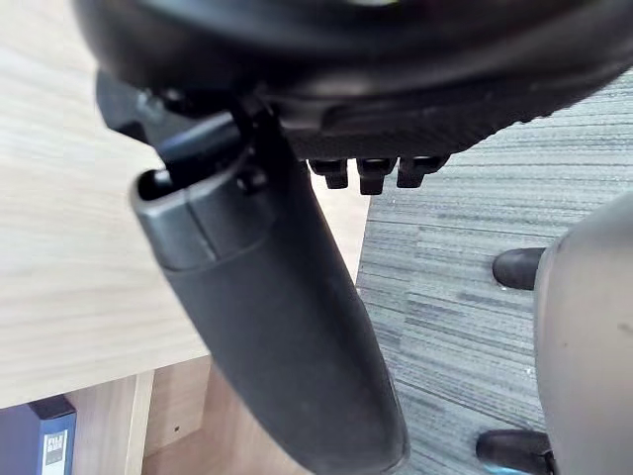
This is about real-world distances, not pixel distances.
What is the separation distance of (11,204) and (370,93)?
264 mm

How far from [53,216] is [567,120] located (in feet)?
2.261

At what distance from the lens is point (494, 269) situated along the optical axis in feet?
1.743

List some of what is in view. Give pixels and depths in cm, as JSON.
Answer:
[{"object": "folder", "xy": [45, 435], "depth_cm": 31.7}]

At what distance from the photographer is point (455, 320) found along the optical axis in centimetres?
56.0

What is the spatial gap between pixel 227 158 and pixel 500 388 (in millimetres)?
629

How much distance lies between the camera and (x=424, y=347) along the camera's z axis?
58.3cm

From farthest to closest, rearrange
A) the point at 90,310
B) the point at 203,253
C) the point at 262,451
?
the point at 262,451, the point at 90,310, the point at 203,253

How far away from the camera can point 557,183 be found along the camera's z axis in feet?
1.639

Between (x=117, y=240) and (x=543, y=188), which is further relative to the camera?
(x=543, y=188)

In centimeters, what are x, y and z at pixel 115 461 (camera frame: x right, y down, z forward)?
(-21.0, 22.3, 29.1)

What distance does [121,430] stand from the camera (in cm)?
28.8

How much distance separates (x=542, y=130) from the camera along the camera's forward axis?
1.690 ft

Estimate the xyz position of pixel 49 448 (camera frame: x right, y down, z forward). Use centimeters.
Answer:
(-30.9, 23.6, 32.1)

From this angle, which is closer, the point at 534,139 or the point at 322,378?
the point at 322,378

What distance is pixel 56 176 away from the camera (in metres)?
0.213

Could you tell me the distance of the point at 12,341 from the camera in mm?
199

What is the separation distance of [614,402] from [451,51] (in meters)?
0.154
